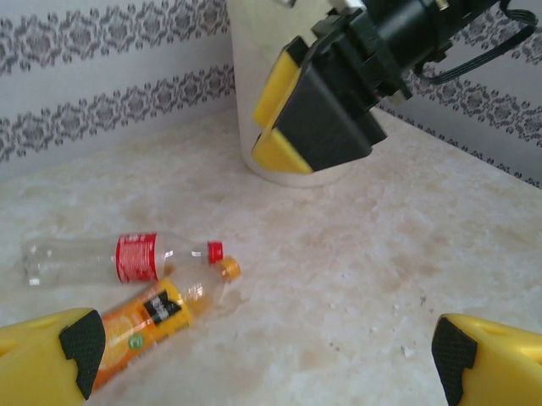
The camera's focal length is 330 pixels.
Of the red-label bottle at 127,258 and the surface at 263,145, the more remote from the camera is the red-label bottle at 127,258.
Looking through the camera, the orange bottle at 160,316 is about three hundred forty-three millimetres away.
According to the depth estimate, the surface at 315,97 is one hundred seventy-one millimetres from the camera.
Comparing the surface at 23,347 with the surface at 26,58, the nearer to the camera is the surface at 23,347.
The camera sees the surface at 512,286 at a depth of four hundred fifty-two millimetres.
